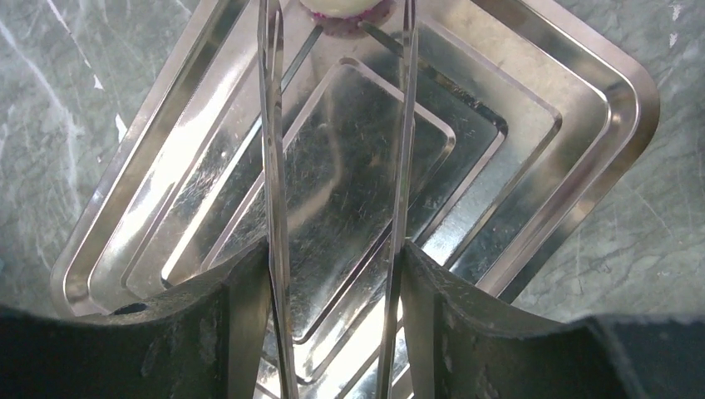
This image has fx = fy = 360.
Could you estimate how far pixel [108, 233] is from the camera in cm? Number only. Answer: 25.0
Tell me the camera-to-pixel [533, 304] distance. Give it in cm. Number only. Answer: 22.9
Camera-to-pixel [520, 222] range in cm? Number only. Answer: 22.1
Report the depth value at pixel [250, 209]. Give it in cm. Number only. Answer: 23.8
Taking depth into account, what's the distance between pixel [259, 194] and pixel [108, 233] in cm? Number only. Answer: 11.5
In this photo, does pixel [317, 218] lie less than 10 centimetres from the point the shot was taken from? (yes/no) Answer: No.
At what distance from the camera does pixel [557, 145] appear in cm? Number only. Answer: 21.3
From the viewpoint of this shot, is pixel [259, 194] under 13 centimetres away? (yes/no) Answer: No.
